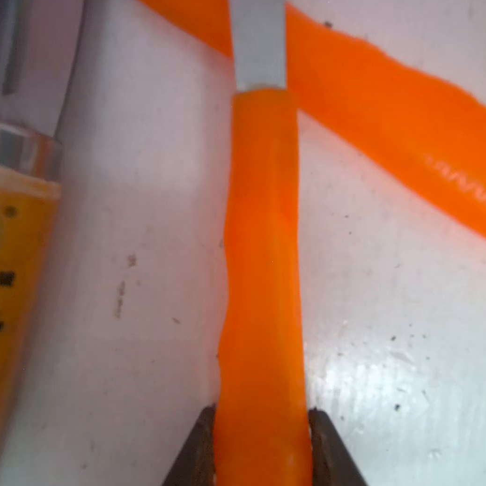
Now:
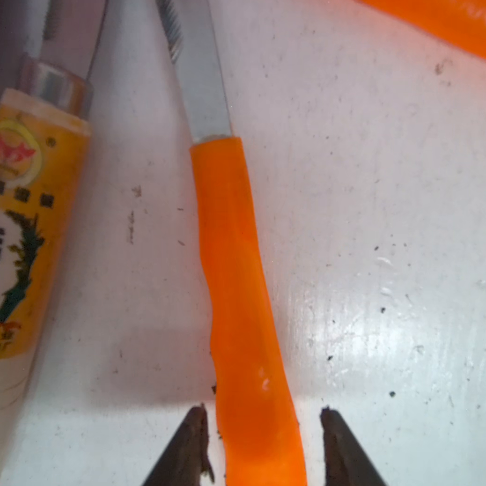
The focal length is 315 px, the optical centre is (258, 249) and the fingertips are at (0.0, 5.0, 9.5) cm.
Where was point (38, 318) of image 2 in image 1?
out of view
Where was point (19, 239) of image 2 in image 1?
out of view
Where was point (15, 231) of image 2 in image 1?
out of view
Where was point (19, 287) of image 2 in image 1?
out of view
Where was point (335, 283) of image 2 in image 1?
[346, 375]
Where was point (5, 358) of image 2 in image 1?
out of view
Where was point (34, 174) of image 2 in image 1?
out of view
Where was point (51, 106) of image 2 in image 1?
[10, 171]
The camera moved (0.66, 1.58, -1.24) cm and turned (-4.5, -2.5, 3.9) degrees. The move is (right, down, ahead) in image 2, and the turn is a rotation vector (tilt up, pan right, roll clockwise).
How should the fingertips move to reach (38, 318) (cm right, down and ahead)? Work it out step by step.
Match in image 1: out of view, so can't triangulate
Depth by eye ~ 9.7 cm
Right of the camera = (x - centre x) * depth / focal length = (38 - 258) * 9.7 / 315 = -6.8 cm
Down from the camera = (y - centre y) * depth / focal length = (318 - 249) * 9.7 / 315 = 2.1 cm
From the fingertips = (right, down, depth) - fingertips = (-6.8, 2.1, 9.7) - (0.0, 5.0, 9.5) = (-6.8, -2.9, 0.2) cm
Would closing now pinch that exact spot? no
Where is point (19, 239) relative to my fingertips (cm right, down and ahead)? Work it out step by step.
Match in image 1: out of view, so can't triangulate
Depth by eye ~ 8.5 cm
Right of the camera = (x - centre x) * depth / focal length = (19 - 258) * 8.5 / 315 = -6.4 cm
Down from the camera = (y - centre y) * depth / focal length = (239 - 249) * 8.5 / 315 = -0.3 cm
From the fingertips = (right, down, depth) - fingertips = (-6.4, -0.3, 8.5) - (0.0, 5.0, 9.5) = (-6.4, -5.3, -1.0) cm
Would closing now pinch that exact spot? no
